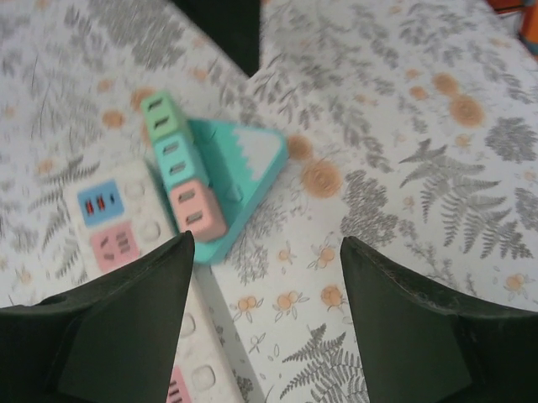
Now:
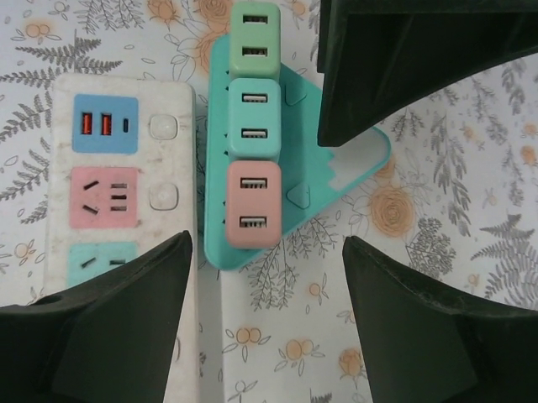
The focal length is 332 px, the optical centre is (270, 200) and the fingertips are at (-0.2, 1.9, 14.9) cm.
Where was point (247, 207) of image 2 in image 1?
[188, 211]
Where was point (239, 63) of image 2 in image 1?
[155, 133]
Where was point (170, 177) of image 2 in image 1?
[149, 218]
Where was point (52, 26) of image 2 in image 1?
[52, 162]
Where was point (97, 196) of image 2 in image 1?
[110, 247]
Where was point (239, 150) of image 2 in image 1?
[172, 181]
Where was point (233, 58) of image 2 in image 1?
[151, 132]
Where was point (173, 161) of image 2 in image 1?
[148, 207]
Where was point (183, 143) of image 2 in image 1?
[150, 194]
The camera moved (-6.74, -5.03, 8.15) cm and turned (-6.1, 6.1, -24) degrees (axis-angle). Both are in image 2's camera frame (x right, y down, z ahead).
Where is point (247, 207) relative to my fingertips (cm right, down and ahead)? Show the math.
Match in image 1: (188, 211)
Lens distortion: small
With the camera's turn undone = (188, 211) rotated by (6.1, -6.1, 24) degrees = (160, 133)
Disparity in x = 160 - 247 = -87 px
Pixels from centre = 160 - 270 = -110 px
Depth = (focal length × move right - pixels from centre × move ahead) / disparity = (332 × (-6.74) - (-110) × 8.15) / (-87) = (-2237.68 - (-896.5)) / (-87) = -1341.18 / (-87) = 15.4 cm
Right of the camera = (x - centre x) × depth / focal length = (247 - 270) × 15.4 / 332 = -1.1 cm
Down from the camera = (y - centre y) × depth / focal length = (207 - 200) × 15.4 / 332 = 0.3 cm
From the fingertips = (right, down, depth) - fingertips = (-1.1, 0.3, 15.4) - (-0.2, 1.9, 14.9) = (-0.9, -1.6, 0.5) cm
Between the fingers? maybe
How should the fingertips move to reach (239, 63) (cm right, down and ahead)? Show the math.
Match in image 1: (155, 133)
Lens distortion: small
With the camera's turn undone = (155, 133) rotated by (6.1, -6.1, 24) degrees = (158, 40)
Disparity in x = 158 - 239 = -81 px
Pixels from centre = 158 - 270 = -112 px
Depth = (focal length × move right - pixels from centre × move ahead) / disparity = (332 × (-6.74) - (-112) × 8.15) / (-81) = (-2237.68 - (-912.8)) / (-81) = -1324.88 / (-81) = 16.4 cm
Right of the camera = (x - centre x) × depth / focal length = (239 - 270) × 16.4 / 332 = -1.5 cm
Down from the camera = (y - centre y) × depth / focal length = (63 - 200) × 16.4 / 332 = -6.8 cm
From the fingertips = (right, down, depth) - fingertips = (-1.5, -6.8, 16.4) - (-0.2, 1.9, 14.9) = (-1.3, -8.7, 1.5) cm
Between the fingers? no
